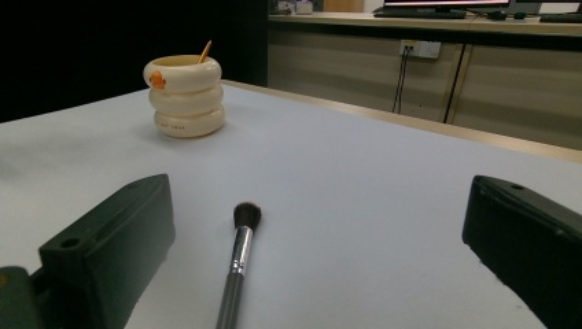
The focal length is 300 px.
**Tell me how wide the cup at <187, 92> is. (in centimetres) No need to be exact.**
about 10 centimetres

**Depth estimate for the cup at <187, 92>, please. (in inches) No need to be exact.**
about 15 inches

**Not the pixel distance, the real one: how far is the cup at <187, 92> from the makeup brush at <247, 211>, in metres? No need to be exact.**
about 0.21 metres

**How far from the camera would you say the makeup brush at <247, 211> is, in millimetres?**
about 255 millimetres

